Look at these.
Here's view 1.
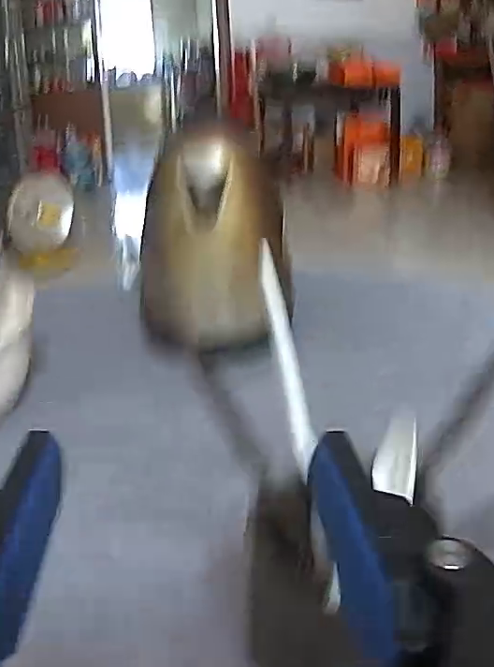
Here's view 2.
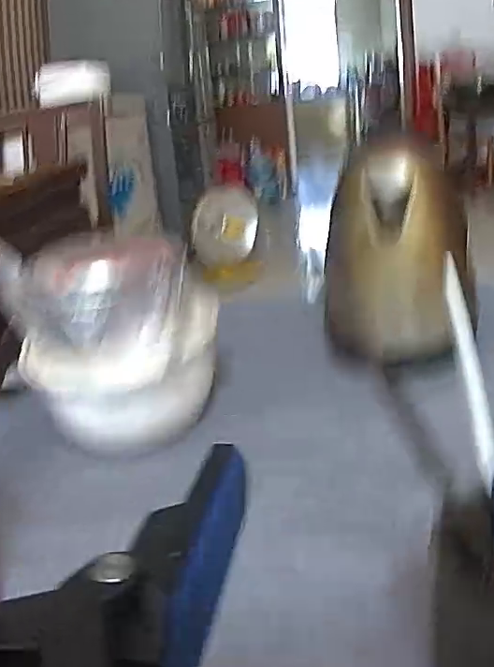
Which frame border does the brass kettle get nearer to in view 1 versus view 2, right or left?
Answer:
left
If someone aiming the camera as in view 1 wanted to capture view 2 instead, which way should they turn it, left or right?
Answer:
left
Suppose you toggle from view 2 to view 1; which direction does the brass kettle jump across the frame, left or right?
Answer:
left
